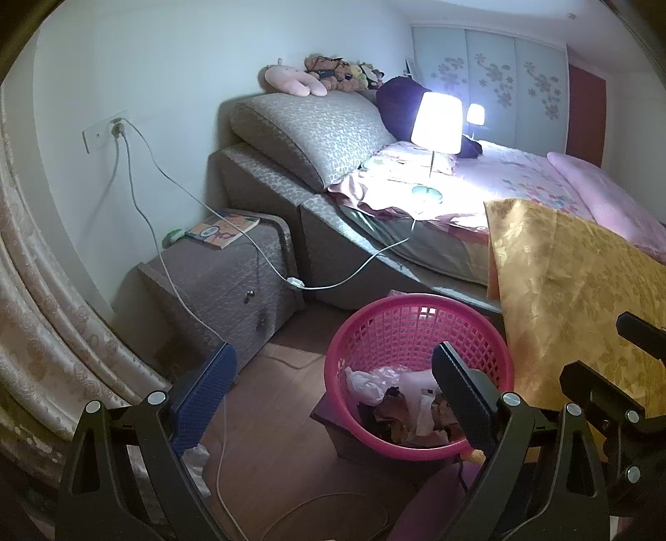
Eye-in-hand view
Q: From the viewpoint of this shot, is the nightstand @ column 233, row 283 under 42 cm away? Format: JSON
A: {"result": false}
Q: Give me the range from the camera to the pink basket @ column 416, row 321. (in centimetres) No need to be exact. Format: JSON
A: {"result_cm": 33}
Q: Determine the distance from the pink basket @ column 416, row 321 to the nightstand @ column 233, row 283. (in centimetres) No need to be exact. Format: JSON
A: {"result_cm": 56}
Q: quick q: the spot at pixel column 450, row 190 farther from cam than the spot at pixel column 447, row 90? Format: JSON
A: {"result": false}
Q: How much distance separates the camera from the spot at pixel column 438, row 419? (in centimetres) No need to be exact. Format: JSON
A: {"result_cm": 25}
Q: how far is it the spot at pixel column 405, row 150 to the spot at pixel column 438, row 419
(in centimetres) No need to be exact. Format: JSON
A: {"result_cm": 117}
